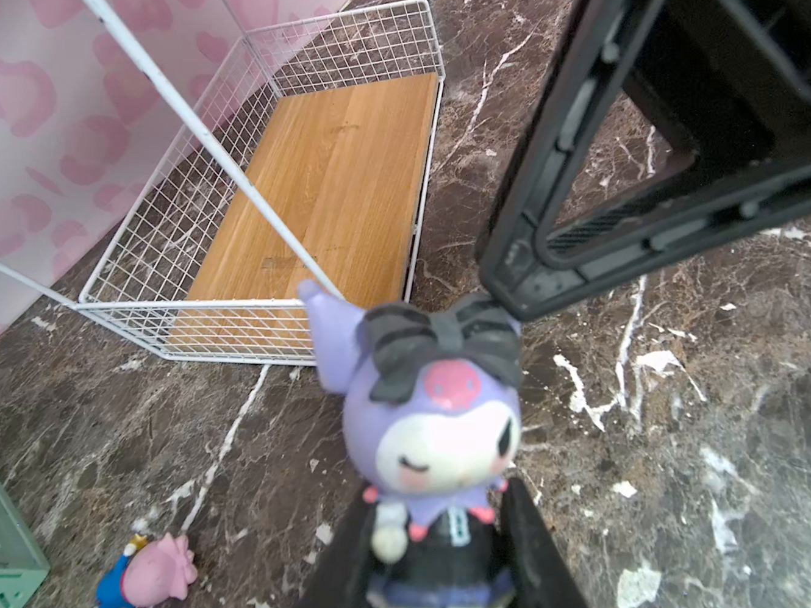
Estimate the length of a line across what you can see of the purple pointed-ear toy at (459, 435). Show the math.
Real size ≈ 3.2 cm
Endpoints: (352, 460), (520, 422)
Size in the image = √((520 - 352)² + (460 - 422)²) = 172 px
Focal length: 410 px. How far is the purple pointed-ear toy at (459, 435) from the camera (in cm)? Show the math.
Distance = focal length · real size / size in the image = 410 · 3.2 / 172 = 7.6 cm
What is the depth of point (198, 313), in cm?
33.1
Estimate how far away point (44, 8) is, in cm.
37.8
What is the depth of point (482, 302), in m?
0.088
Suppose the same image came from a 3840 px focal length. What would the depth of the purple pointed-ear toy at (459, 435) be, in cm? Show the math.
Distance = focal length · real size / size in the image = 3840 · 3.2 / 172 = 71.4 cm
